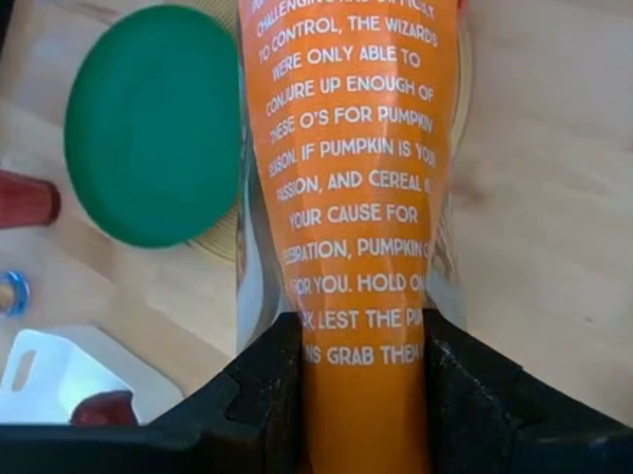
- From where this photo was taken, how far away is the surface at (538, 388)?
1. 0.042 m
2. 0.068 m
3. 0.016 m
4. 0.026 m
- 2
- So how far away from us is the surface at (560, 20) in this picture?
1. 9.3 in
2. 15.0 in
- 2
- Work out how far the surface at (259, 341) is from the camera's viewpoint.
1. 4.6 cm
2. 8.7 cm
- 2
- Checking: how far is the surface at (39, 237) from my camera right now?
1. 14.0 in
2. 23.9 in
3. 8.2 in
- 2
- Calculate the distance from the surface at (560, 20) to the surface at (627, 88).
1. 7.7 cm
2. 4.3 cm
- 1
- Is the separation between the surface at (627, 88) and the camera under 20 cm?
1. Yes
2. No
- 2
